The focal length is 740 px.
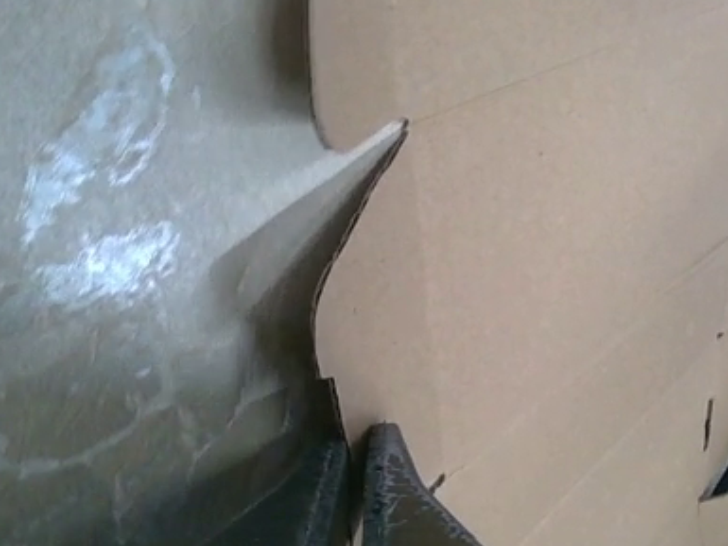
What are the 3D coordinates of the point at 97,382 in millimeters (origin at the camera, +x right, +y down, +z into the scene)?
(-41, 17, 115)

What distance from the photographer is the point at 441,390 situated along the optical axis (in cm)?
17.7

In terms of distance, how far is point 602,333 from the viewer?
23.1 cm

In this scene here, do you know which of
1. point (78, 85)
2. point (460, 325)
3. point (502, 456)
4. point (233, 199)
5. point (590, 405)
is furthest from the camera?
point (590, 405)

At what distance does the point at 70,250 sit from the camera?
10.7 cm

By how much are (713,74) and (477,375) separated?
0.140 metres

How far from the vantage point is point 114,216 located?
0.111 m

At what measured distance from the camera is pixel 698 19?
0.227 meters

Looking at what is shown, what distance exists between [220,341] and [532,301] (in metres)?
0.098

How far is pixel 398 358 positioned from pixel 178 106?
0.243 ft

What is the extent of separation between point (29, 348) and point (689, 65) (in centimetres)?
20.9

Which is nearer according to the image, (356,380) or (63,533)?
(63,533)

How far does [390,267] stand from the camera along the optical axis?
0.154 m

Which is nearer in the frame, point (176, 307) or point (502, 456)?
point (176, 307)

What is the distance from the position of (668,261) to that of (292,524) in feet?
0.668

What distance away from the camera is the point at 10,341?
10.4 centimetres

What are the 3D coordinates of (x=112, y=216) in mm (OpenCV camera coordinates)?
(-37, -8, 111)

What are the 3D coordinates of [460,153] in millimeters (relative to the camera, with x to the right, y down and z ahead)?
(21, -26, 162)

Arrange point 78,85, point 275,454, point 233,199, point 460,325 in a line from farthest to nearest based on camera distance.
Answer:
point 460,325 → point 275,454 → point 233,199 → point 78,85

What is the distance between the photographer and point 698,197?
25.9 cm

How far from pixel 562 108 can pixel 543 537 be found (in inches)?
5.49

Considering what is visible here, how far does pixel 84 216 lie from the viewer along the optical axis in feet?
0.353

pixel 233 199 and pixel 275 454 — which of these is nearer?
pixel 233 199
